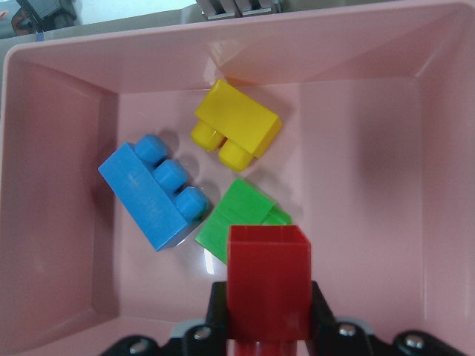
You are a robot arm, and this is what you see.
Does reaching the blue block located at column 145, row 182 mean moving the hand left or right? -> Left.
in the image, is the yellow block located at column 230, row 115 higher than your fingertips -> Yes.
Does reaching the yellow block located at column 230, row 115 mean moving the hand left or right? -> Left.
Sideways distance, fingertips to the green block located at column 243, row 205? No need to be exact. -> 1cm to the left.
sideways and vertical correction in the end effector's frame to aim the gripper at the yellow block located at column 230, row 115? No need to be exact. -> 2cm to the left; 9cm up.
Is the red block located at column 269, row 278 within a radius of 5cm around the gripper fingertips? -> Yes.
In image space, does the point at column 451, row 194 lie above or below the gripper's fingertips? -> Above.
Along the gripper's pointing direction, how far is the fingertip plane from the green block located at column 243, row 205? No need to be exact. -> 12cm.
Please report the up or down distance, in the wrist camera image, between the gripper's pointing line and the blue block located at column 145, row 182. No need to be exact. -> 4cm up.
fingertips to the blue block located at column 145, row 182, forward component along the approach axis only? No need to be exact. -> 14cm.
